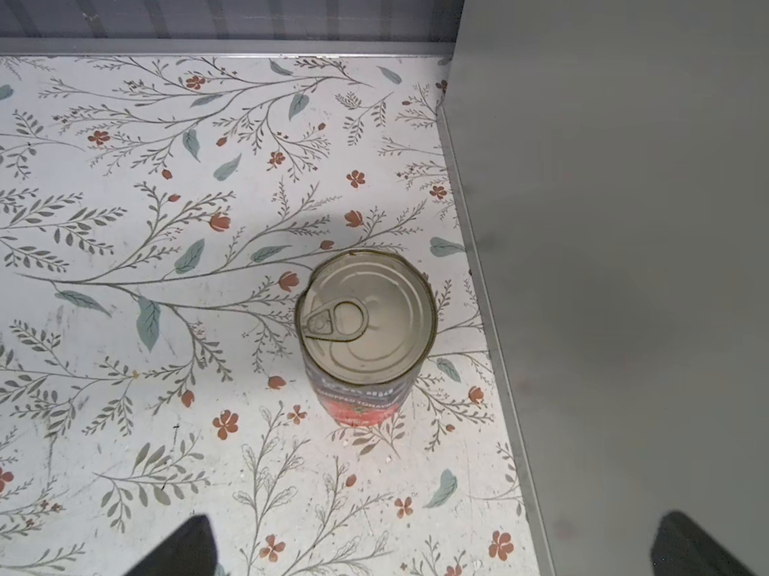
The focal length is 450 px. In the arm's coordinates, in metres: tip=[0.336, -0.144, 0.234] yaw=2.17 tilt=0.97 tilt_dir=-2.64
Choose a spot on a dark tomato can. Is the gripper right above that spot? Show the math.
Dark tomato can: pixel (366, 327)
Spot straight below the gripper: (380, 544)
Gap right in the image ≈ -0.016 m
Gap up in the image ≈ 0.093 m
Image right, in the arm's axes = (cos(yaw), sin(yaw)) = (cos(2.17), sin(2.17)) = (-0.564, 0.826)
Image up, in the arm's axes = (-sin(yaw), cos(yaw)) = (-0.826, -0.564)
Move = gap right × image right + gap up × image up = -0.016 × (-0.564, 0.826) + 0.093 × (-0.826, -0.564) = (-0.068, -0.066) m
Goal = tip + move = (0.336, -0.144) + (-0.068, -0.066) = (0.268, -0.210) m
Distance to move = √((-0.068)² + (-0.066)²) = 0.095 m
Lined up (within 0.02 m)? 0.095 ≥ 0.02, so no
